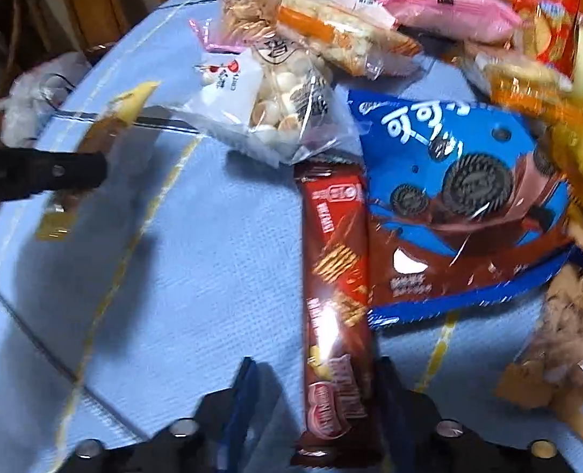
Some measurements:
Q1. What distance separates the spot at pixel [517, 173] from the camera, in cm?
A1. Around 9.8 centimetres.

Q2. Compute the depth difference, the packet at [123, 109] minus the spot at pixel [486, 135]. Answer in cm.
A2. Around 6.6 centimetres.

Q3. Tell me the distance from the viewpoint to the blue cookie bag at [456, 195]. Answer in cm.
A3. Around 11.1 centimetres.

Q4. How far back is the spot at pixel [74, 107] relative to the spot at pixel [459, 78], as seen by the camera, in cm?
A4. Around 8.8 centimetres.

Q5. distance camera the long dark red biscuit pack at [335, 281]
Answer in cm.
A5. Around 12.2 centimetres.

